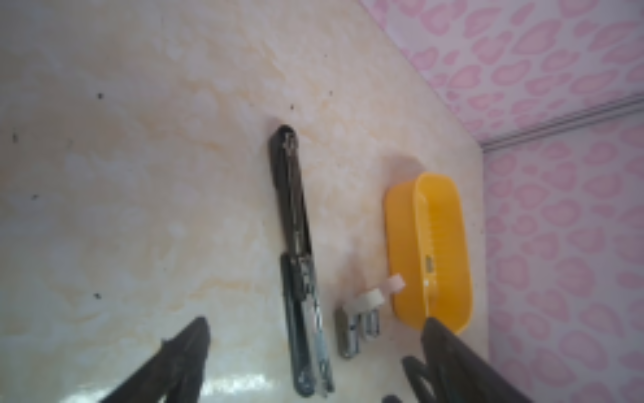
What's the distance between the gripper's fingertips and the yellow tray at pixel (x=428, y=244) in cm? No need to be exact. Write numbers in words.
forty-three centimetres
